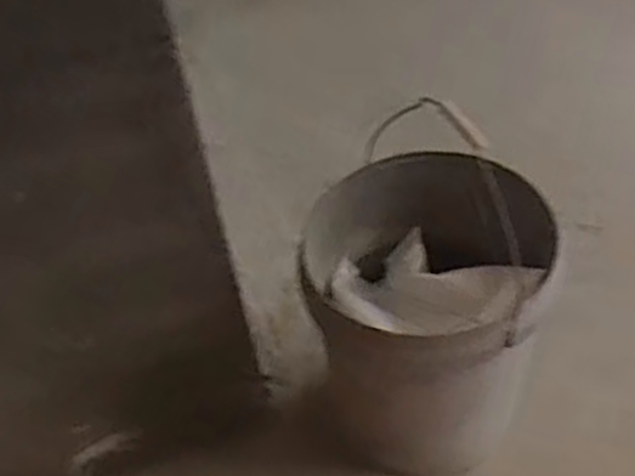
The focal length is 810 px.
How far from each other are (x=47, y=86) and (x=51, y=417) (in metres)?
0.468

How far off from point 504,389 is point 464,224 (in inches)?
9.99

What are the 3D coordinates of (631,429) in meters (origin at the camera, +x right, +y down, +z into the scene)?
(0.466, 0.284, 1.146)

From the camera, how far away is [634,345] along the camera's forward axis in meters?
1.210

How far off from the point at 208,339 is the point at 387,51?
1.044 m

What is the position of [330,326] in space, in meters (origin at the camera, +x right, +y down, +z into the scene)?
(0.016, 0.099, 0.908)

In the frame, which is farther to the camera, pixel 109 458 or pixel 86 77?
pixel 109 458

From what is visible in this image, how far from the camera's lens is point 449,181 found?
1.085m

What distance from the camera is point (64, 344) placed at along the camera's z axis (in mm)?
973

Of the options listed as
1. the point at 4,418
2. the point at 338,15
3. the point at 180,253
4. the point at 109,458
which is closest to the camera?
the point at 180,253

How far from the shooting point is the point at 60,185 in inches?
32.98

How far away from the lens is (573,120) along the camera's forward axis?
1607 millimetres

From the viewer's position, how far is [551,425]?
1.147 metres

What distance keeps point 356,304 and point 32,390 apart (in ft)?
1.324

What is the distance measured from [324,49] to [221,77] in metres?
0.260

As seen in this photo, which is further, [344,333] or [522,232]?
[522,232]

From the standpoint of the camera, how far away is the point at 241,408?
1146 millimetres

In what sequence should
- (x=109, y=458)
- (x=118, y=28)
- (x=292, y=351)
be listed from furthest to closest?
(x=292, y=351)
(x=109, y=458)
(x=118, y=28)

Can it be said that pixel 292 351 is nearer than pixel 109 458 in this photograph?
No

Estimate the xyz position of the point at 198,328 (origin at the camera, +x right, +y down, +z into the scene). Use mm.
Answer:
(-145, 113, 1026)

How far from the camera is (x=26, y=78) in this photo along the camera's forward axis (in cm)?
76.1

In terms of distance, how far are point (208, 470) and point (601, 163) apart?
0.912 m

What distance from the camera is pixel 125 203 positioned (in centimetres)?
86.9
